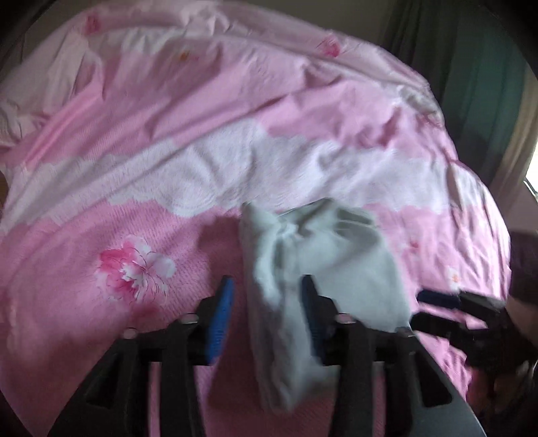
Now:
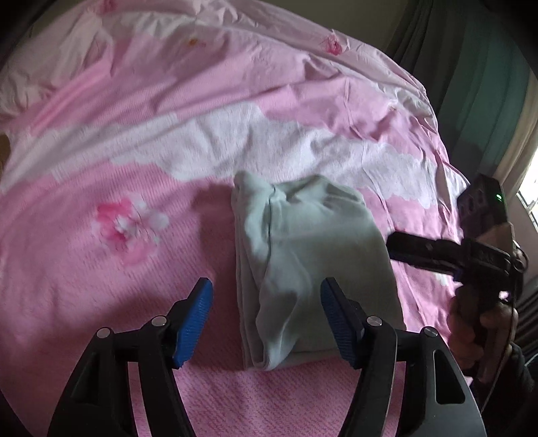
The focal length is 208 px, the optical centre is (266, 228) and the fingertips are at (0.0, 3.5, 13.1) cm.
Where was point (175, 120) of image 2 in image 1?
[172, 147]
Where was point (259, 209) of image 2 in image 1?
[268, 251]
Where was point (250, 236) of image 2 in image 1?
[261, 283]
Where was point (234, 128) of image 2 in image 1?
[236, 152]
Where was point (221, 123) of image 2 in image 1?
[221, 147]
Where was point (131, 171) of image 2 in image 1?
[131, 211]
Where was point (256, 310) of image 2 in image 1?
[270, 359]
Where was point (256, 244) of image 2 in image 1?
[268, 291]
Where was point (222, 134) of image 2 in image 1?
[222, 159]
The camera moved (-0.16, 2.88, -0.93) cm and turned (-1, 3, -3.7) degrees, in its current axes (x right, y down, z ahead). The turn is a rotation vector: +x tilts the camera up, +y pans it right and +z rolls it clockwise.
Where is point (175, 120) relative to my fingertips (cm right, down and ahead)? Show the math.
Same point in image 1: (172, 147)
Lens distortion: too large to triangulate
Estimated depth ≈ 21.4 cm
Right of the camera ≈ -11.3 cm
Down from the camera ≈ -13.4 cm
Offset = (right, down, depth) - fingertips = (-11.3, -13.4, 21.4) - (0.0, 3.5, 13.1) = (-11.3, -16.9, 8.3) cm
Between the fingers? no
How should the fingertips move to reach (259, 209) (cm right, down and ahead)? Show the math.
Same point in image 1: (268, 251)
Lens distortion: small
With the camera's turn undone = (268, 251) rotated by (1, -3, 3.7) degrees = (256, 247)
Disparity in y = 247 - 209 = 38 px
Pixels from centre = 247 - 228 = 19 px
Depth = (focal length * move down - pixels from centre * move ahead) / disparity = (208 * 2.88 - 19 * (-0.93)) / 38 = (599.04 - (-17.67)) / 38 = 616.71 / 38 = 16.2 cm
Right of the camera = (x - centre x) * depth / focal length = (259 - 266) * 16.2 / 208 = -0.5 cm
Down from the camera = (y - centre y) * depth / focal length = (209 - 228) * 16.2 / 208 = -1.5 cm
Offset = (right, down, depth) - fingertips = (-0.5, -1.5, 16.2) - (0.0, 3.5, 13.1) = (-0.5, -5.0, 3.1) cm
Between the fingers? no
